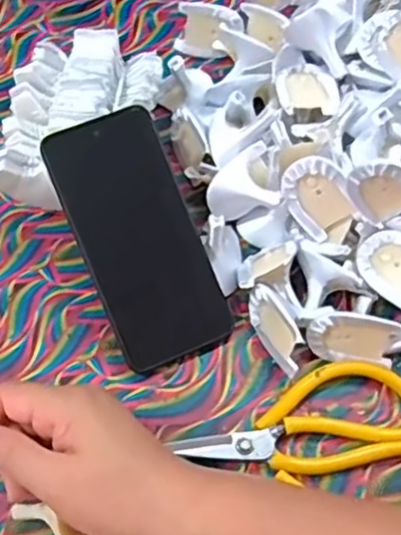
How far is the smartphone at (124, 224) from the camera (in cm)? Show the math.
Edge pixels: (90, 120), (188, 357)
Physical span parallel to the image plane ≈ 17.0 cm
Apparent span = √((188 - 90)² + (357 - 120)²) = 256 px
Focal length ≈ 660 px
Distance = focal length × physical span / apparent span = 660 × 17.0 / 256 = 43.8 cm
